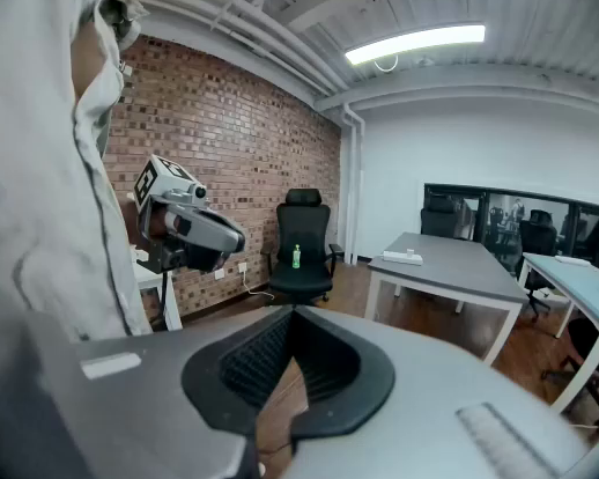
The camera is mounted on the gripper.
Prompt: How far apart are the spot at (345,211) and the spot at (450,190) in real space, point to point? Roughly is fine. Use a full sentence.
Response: The distance separating the spot at (345,211) and the spot at (450,190) is roughly 1.6 metres.

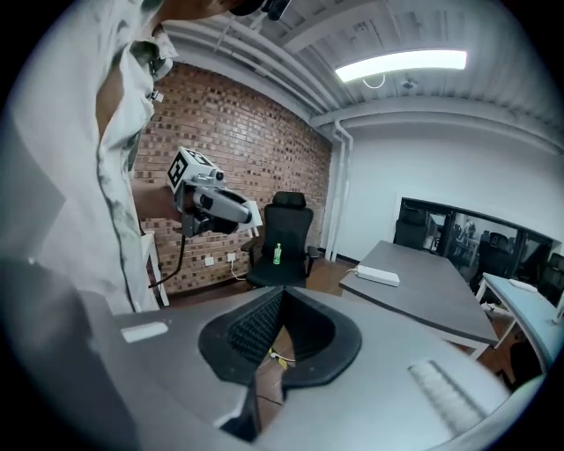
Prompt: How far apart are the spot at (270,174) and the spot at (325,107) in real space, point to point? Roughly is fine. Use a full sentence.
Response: The distance separating the spot at (270,174) and the spot at (325,107) is roughly 1.3 metres.

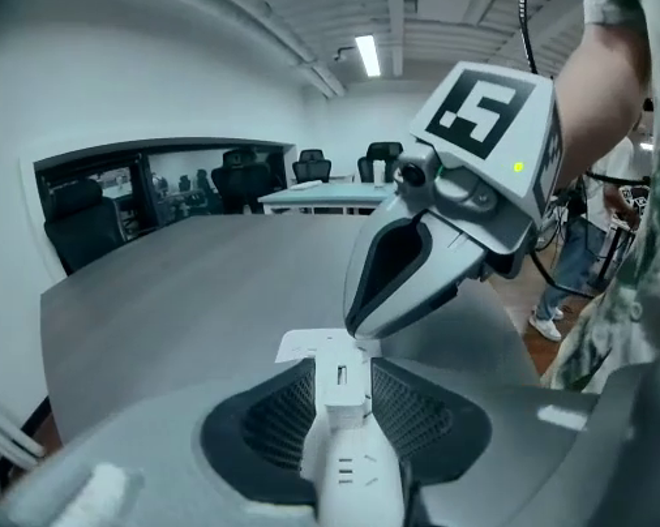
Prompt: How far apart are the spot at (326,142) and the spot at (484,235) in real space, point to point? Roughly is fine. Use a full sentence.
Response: The distance separating the spot at (326,142) and the spot at (484,235) is roughly 4.0 metres.

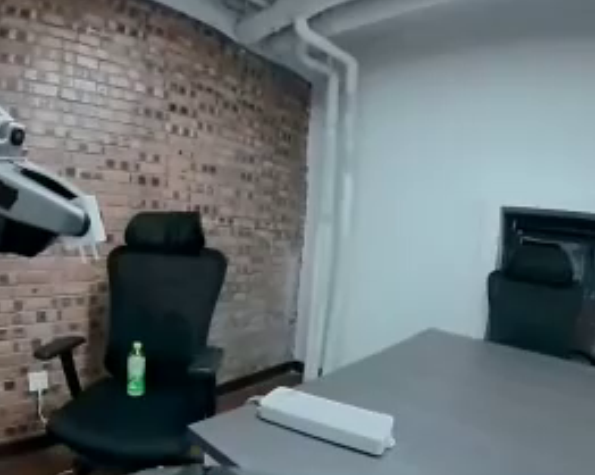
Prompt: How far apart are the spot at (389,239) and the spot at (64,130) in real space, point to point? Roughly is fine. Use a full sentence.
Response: The distance separating the spot at (389,239) and the spot at (64,130) is roughly 1.8 metres.

